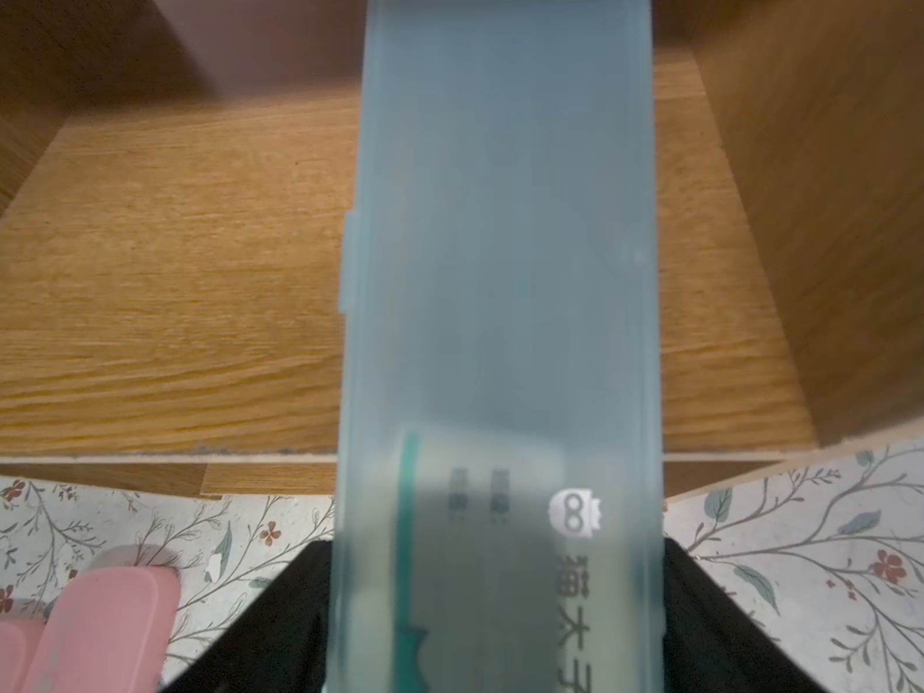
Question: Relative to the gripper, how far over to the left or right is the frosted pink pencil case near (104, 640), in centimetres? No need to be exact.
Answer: left: 25

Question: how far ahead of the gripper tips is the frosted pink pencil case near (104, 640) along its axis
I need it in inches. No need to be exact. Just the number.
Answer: 3

